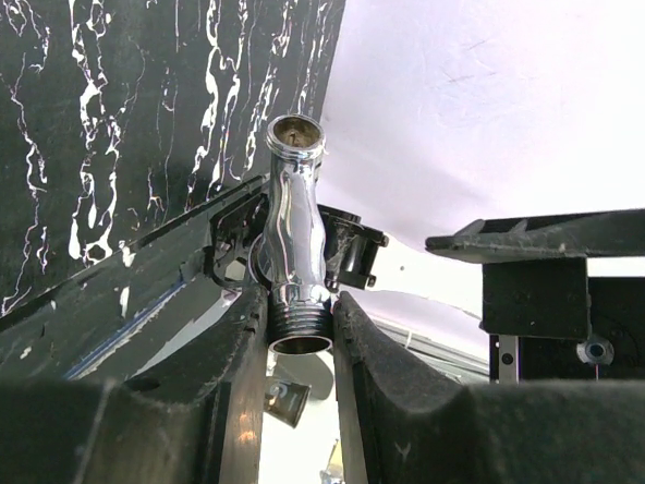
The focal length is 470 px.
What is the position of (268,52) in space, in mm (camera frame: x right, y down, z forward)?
(-53, -185, 458)

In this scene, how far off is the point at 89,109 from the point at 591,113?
667 mm

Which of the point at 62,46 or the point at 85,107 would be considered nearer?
the point at 62,46

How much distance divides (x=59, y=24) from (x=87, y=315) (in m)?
0.180

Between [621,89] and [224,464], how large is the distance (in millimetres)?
760

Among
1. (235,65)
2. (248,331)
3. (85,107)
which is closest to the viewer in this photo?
(248,331)

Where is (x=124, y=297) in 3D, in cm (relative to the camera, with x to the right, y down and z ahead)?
(-14.6, 4.1, 34.3)

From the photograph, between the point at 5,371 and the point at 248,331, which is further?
the point at 5,371

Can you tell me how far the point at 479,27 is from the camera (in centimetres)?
66.4

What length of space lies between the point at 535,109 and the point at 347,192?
0.310 metres

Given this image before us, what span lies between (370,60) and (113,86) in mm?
528

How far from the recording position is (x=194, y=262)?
1.455ft

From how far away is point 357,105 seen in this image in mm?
743

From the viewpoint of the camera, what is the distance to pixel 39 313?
26.0 cm

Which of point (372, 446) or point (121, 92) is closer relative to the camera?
point (372, 446)

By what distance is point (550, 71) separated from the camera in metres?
0.663

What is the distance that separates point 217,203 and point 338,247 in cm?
13.1

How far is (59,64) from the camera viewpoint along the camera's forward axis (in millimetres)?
216

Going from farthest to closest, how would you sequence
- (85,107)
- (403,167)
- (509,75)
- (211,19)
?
(403,167)
(509,75)
(211,19)
(85,107)

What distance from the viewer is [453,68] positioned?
69.1 cm

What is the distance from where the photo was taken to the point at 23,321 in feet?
0.815

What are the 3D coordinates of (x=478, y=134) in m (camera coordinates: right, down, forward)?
(0.235, -0.162, 0.716)

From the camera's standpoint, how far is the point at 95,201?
0.273 meters
